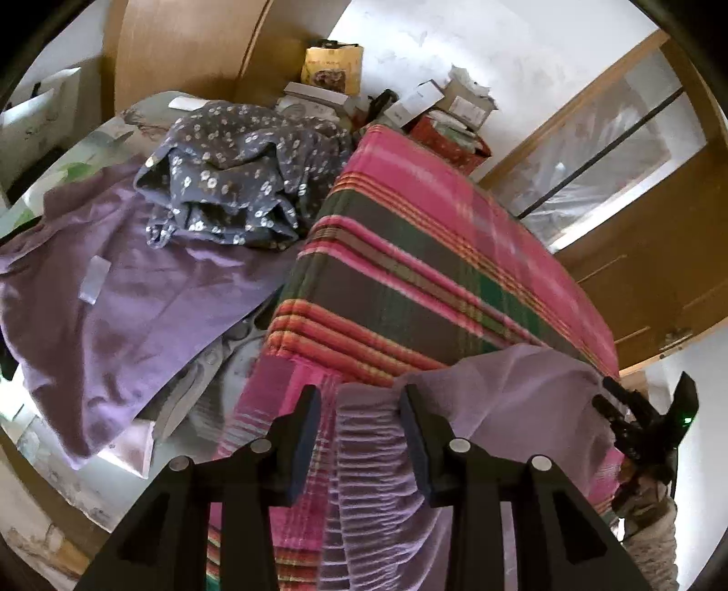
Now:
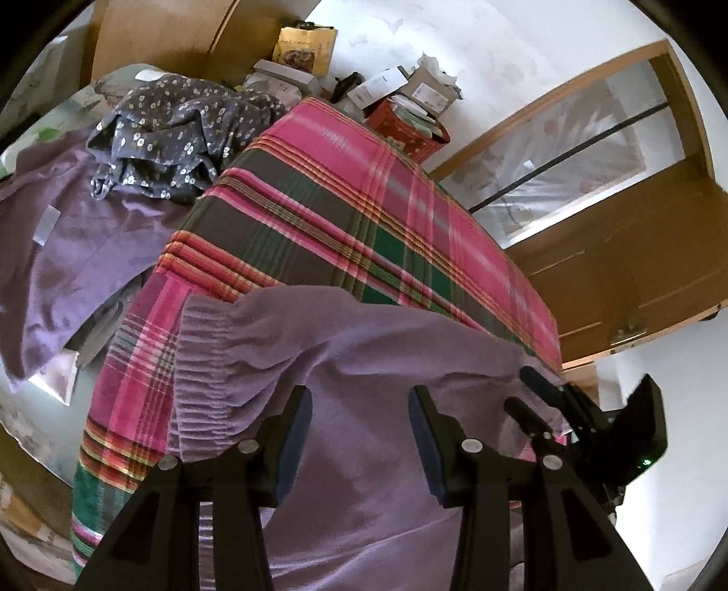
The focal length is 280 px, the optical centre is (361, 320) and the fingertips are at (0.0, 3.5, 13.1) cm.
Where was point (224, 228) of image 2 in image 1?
[346, 294]
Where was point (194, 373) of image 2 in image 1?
[362, 469]
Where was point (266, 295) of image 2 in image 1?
[422, 379]
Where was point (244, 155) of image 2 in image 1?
[338, 198]
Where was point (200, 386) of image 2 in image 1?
[368, 480]
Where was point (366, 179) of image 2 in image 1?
[456, 218]
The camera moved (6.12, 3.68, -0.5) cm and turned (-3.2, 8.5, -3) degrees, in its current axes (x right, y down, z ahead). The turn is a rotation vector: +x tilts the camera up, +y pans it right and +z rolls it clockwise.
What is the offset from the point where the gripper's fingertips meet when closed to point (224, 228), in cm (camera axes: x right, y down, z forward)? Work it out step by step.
In image 1: (346, 294)
Lens distortion: too large to triangulate
Depth ≈ 16.7 cm
Right of the camera ≈ -9.3 cm
Down from the camera ≈ -6.3 cm
From the fingertips = (right, down, depth) − fingertips = (-9.3, -6.3, 16.7) − (0.0, 3.5, 13.1) = (-9.3, -9.8, 3.6) cm
Would the fingertips close on that exact spot? no
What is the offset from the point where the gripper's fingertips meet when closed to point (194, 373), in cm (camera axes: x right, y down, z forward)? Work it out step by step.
In image 1: (362, 469)
Lens distortion: too large to triangulate
Depth ≈ 11.7 cm
Right of the camera ≈ -8.1 cm
Down from the camera ≈ 2.6 cm
From the fingertips = (right, down, depth) − fingertips = (-8.1, 2.6, 11.7) − (0.0, 3.5, 13.1) = (-8.1, -0.9, -1.4) cm
Would the fingertips close on that exact spot? no
